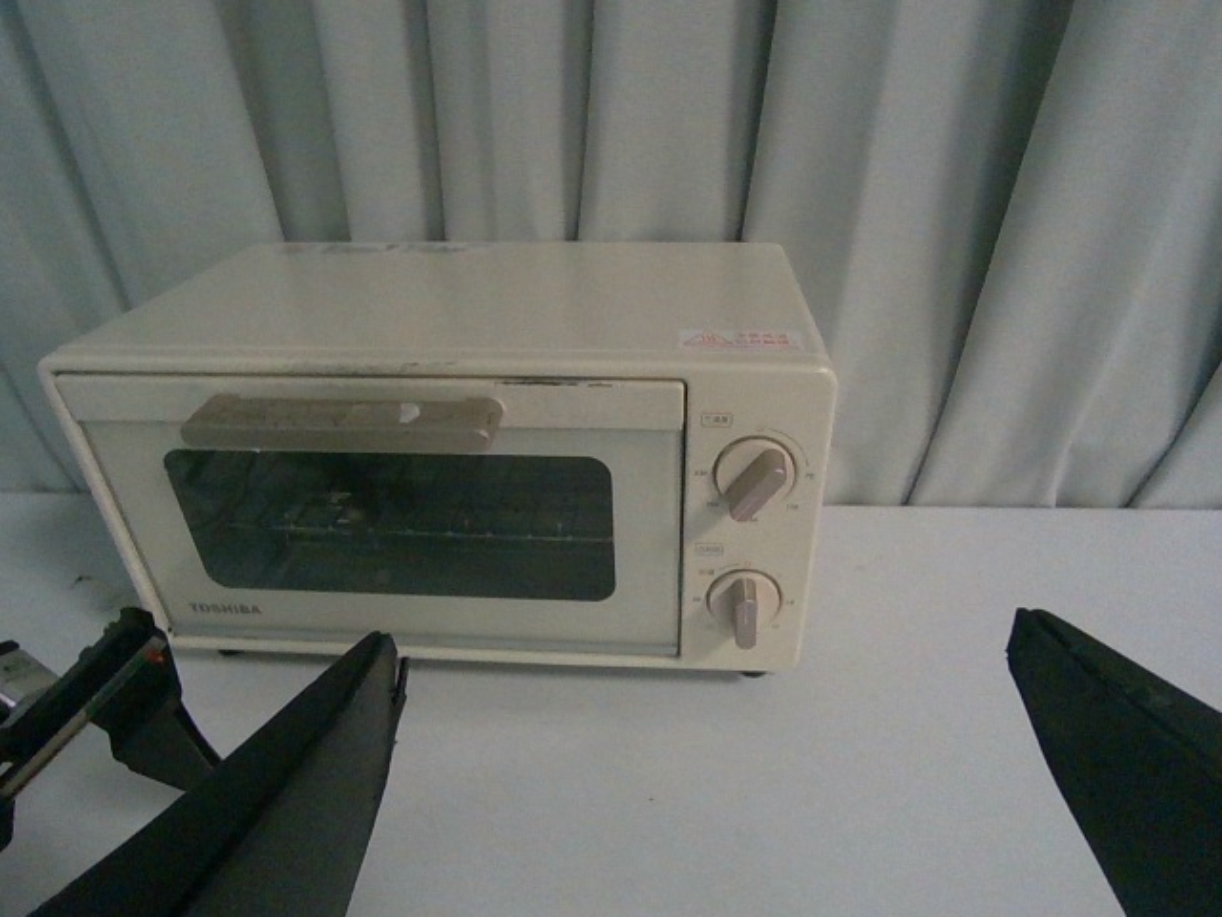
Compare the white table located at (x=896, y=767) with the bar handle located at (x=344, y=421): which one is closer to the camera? The bar handle.
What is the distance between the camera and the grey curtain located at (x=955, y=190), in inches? 18.4 inches.
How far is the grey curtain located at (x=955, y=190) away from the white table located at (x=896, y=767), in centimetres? 34.3 centimetres.
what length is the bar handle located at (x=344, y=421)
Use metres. 0.134 metres.
